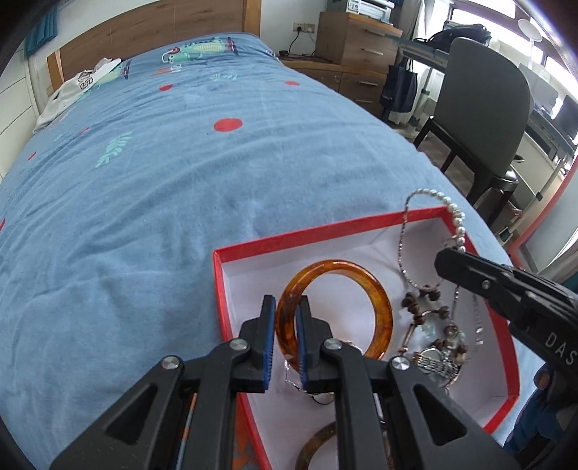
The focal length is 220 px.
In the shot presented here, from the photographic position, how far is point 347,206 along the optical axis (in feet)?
0.67

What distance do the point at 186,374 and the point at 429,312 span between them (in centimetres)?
17.4

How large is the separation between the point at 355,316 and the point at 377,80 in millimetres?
1749

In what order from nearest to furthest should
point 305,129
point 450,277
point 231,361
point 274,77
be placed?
point 231,361 < point 450,277 < point 305,129 < point 274,77

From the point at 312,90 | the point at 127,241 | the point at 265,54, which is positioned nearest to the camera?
the point at 127,241

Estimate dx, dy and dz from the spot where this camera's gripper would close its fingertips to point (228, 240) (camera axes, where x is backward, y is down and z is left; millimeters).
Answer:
(-47, -37, 47)

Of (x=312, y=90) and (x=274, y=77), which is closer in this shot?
(x=312, y=90)

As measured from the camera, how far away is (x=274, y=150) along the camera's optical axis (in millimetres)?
249

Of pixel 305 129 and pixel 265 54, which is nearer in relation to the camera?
pixel 305 129

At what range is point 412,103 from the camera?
1.17m

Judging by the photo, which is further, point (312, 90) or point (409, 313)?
point (312, 90)

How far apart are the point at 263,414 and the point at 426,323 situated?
0.454ft

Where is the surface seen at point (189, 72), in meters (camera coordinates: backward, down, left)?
(-0.554, -0.605, 0.343)

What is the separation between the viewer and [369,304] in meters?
0.15

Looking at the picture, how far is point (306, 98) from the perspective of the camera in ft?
1.28

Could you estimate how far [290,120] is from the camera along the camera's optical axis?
1.007 ft

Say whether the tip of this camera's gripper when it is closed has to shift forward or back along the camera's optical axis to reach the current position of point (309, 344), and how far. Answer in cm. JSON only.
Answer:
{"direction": "back", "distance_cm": 5.2}

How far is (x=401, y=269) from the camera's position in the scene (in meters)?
0.17

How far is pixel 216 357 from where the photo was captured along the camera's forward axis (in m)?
0.07

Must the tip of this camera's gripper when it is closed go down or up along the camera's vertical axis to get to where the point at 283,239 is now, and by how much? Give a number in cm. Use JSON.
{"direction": "up", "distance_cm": 3.7}

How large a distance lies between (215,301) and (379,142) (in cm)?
30.3

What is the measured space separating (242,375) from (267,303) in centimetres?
4.6

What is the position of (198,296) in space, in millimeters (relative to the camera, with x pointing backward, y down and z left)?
(-148, 38, 63)

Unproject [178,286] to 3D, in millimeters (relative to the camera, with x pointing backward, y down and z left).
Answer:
(-151, 32, 81)

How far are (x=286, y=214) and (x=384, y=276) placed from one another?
9.9cm

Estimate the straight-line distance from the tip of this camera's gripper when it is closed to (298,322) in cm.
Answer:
3.1

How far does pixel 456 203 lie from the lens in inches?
9.40
